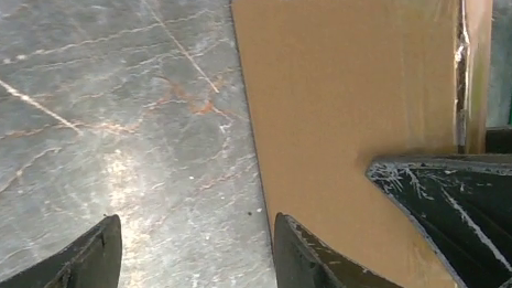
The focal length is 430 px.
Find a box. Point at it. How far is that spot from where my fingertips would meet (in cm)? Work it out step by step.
Where the fingertips would meet: pixel (196, 228), depth ≈ 14.9 cm
Box: pixel (366, 65), depth ≈ 20.2 cm
Ahead = object depth − fingertip depth = 20.2 − 14.9 = 5.3 cm
Right of the fingertips ≈ 7.9 cm
Down from the fingertips ≈ -6.9 cm
Straight-line distance = √(ahead² + right² + down²) = √(5.3² + 7.9² + (-6.9)²) = 11.8 cm
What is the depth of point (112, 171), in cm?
25.4
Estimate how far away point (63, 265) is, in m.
0.10
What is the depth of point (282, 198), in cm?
29.1
